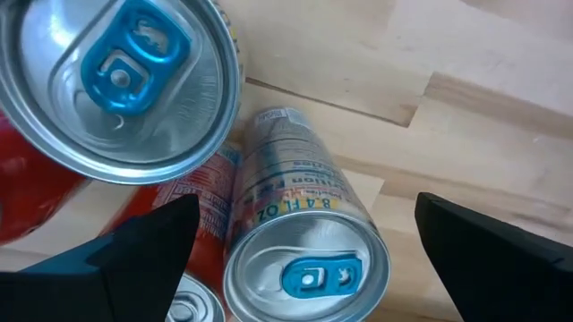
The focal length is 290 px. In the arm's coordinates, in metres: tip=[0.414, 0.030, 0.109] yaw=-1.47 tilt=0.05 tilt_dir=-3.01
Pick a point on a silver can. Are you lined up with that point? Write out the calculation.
Silver can: pixel (307, 271)
Where the gripper would land: (312, 211)
Gap right in the image ≈ -0.003 m
Gap up in the image ≈ -0.007 m
Image right, in the arm's axes = (cos(yaw), sin(yaw)) = (cos(-1.47), sin(-1.47)) = (0.101, -0.995)
Image up, in the arm's axes = (-sin(yaw), cos(yaw)) = (0.995, 0.101)
Move = gap right · image right + gap up · image up = -0.003 · (0.101, -0.995) + (-0.007) · (0.995, 0.101) = (-0.007, 0.002) m
New position = tip + move = (0.414, 0.030) + (-0.007, 0.002) = (0.407, 0.032) m
Distance to move = √((-0.007)² + 0.002²) = 0.007 m
Lined up (within 0.02 m)? 0.007 < 0.02, so yes
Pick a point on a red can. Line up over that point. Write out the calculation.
Red can: pixel (38, 183)
Where the gripper would land: (312, 211)
Gap right in the image ≈ -0.091 m
Gap up in the image ≈ 0.016 m
Image right, in the arm's axes = (cos(yaw), sin(yaw)) = (cos(-1.47), sin(-1.47)) = (0.101, -0.995)
Image up, in the arm's axes = (-sin(yaw), cos(yaw)) = (0.995, 0.101)
Move = gap right · image right + gap up · image up = -0.091 · (0.101, -0.995) + 0.016 · (0.995, 0.101) = (0.007, 0.092) m
New position = tip + move = (0.414, 0.030) + (0.007, 0.092) = (0.421, 0.122) m
Distance to move = √(0.007² + 0.092²) = 0.092 m
Lined up to begin with (within 0.02 m)? 0.092 ≥ 0.02, so no
